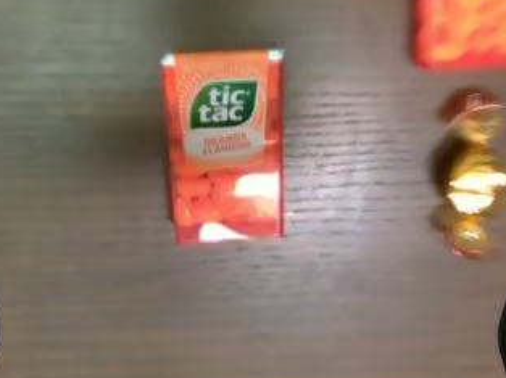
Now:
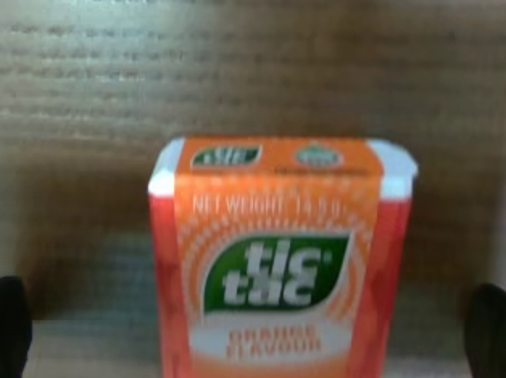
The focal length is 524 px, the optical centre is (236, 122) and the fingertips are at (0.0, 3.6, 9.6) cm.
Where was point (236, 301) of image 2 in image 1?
[206, 120]
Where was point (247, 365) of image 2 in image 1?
[214, 158]
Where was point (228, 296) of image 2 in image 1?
[202, 118]
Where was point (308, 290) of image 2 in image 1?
[240, 112]
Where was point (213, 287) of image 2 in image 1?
[194, 113]
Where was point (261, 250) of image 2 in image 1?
[216, 91]
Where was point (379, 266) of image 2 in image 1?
[272, 96]
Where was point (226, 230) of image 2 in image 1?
[199, 82]
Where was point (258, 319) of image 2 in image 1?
[217, 130]
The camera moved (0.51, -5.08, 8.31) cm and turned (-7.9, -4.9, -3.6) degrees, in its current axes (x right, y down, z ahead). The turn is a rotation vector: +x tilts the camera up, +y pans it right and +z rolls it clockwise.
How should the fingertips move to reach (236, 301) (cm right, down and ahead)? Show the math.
Match in image 1: (206, 120)
Lens distortion: small
Without the rotation = (206, 120) rotated by (7.9, 4.9, 3.6) degrees = (253, 47)
Shift in y = 47 − 301 = -254 px
Pixels from centre = 47 − 122 = -75 px
Depth = (focal length × move down − pixels from centre × move ahead) ÷ shift = (524 × (-5.08) − (-75) × 8.31) ÷ (-254) = (-2661.92 − (-623.25)) ÷ (-254) = -2038.67 ÷ (-254) = 8.0 cm
Right of the camera = (x − centre x) × depth ÷ focal length = (236 − 236) × 8.0 ÷ 524 = 0.0 cm
Down from the camera = (y − centre y) × depth ÷ focal length = (301 − 122) × 8.0 ÷ 524 = 2.7 cm
From the fingertips = (right, down, depth) − fingertips = (0.0, 2.7, 8.0) − (0.0, 3.6, 9.6) = (0.0, -0.9, -1.6) cm
Between the fingers? maybe
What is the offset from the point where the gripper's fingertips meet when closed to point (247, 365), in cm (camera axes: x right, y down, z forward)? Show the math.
Match in image 1: (214, 158)
Lens distortion: small
Without the rotation = (214, 158) rotated by (7.9, 4.9, 3.6) degrees = (259, 86)
Shift in y = 86 − 365 = -279 px
Pixels from centre = 86 − 122 = -36 px
Depth = (focal length × move down − pixels from centre × move ahead) ÷ shift = (524 × (-5.08) − (-36) × 8.31) ÷ (-279) = (-2661.92 − (-299.16)) ÷ (-279) = -2362.76 ÷ (-279) = 8.5 cm
Right of the camera = (x − centre x) × depth ÷ focal length = (247 − 236) × 8.5 ÷ 524 = 0.2 cm
Down from the camera = (y − centre y) × depth ÷ focal length = (365 − 122) × 8.5 ÷ 524 = 3.9 cm
From the fingertips = (right, down, depth) − fingertips = (0.2, 3.9, 8.5) − (0.0, 3.6, 9.6) = (0.2, 0.3, -1.1) cm
Between the fingers? yes
